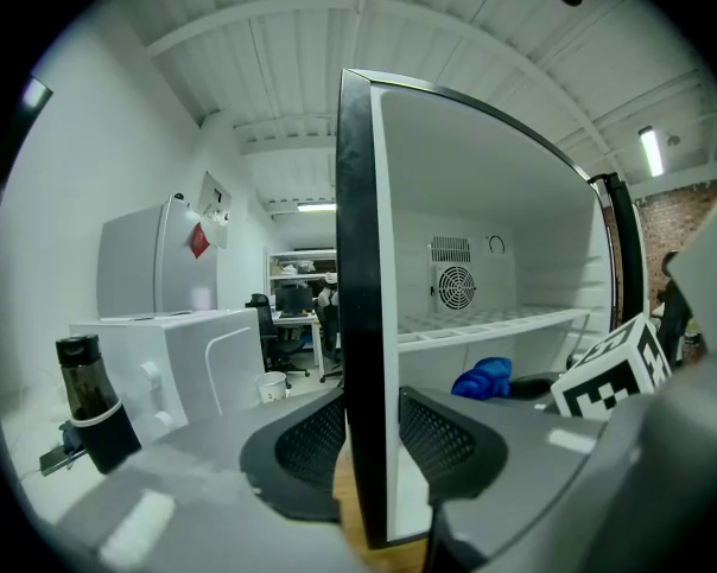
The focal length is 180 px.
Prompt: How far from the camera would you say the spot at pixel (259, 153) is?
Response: Looks like 1.762 m.

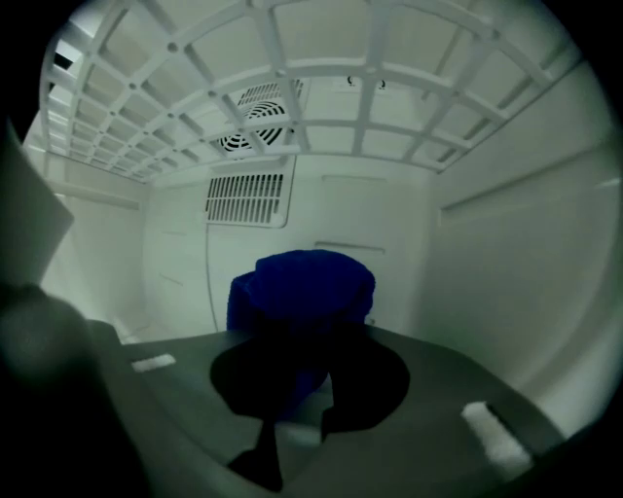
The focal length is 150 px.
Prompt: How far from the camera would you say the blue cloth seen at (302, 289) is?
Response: Looks like 0.083 m.

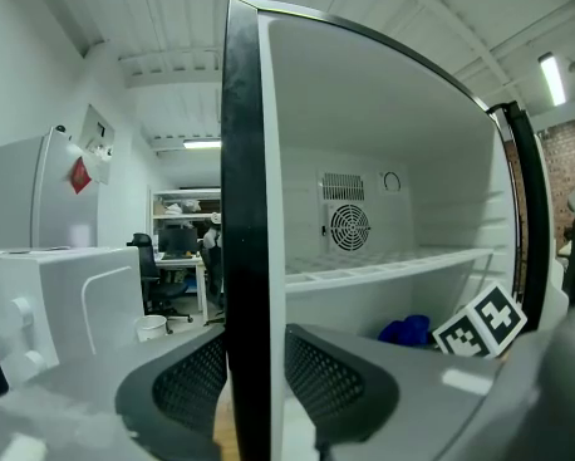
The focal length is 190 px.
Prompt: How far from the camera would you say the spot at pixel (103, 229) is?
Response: Looks like 1.269 m.

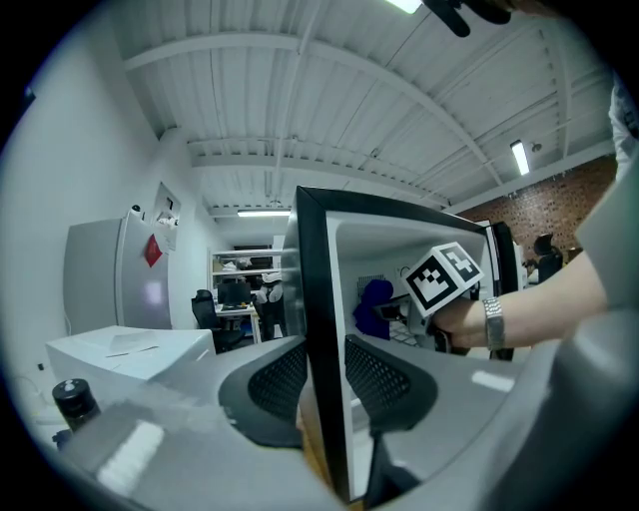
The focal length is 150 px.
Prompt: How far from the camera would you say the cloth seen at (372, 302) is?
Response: Looks like 0.290 m.

